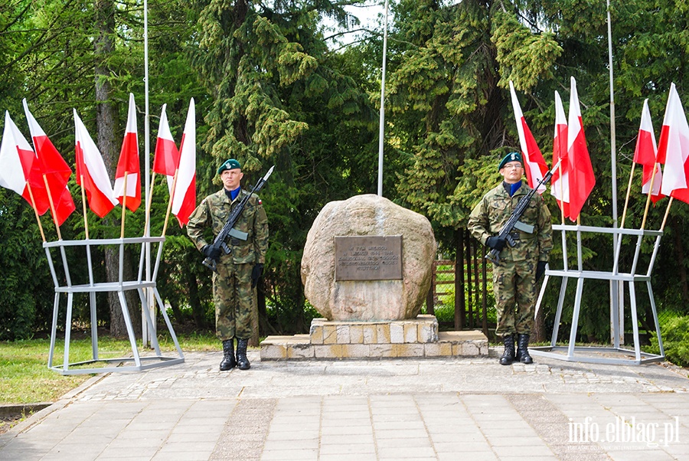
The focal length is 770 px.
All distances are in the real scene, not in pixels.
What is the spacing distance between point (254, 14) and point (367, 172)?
14.2ft

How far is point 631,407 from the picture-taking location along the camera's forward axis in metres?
5.64

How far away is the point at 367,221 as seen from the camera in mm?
8234

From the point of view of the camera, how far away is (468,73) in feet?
42.9

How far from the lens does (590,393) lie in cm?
616

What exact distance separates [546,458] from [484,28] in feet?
33.5

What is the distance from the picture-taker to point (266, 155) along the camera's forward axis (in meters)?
12.3

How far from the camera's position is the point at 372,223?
823 cm

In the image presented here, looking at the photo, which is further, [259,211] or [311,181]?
[311,181]

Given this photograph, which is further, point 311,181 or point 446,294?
point 446,294

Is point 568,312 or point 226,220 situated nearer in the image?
point 226,220

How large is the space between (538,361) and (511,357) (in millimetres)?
289

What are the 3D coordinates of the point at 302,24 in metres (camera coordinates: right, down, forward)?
(-0.70, -3.48, 13.05)

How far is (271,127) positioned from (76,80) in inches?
231

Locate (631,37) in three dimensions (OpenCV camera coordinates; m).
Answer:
(4.99, -3.34, 13.45)

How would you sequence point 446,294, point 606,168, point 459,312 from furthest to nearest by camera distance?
point 446,294
point 459,312
point 606,168

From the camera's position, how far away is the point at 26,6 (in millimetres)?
15461

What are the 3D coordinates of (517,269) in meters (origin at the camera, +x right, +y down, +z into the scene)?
(1.67, 0.37, 7.45)

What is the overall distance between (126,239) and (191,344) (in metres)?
4.67

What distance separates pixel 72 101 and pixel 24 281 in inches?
137

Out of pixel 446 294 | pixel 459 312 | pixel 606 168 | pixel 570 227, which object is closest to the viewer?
pixel 570 227

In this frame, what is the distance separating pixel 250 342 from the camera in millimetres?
12633

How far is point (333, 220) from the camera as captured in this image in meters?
8.23
